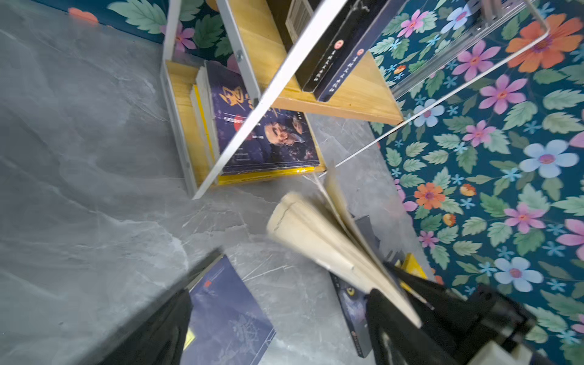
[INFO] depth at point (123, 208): 24.5 cm
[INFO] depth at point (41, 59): 25.0 cm
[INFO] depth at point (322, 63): 14.8 cm
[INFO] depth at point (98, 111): 26.6 cm
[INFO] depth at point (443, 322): 20.2 cm
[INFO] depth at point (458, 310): 18.4 cm
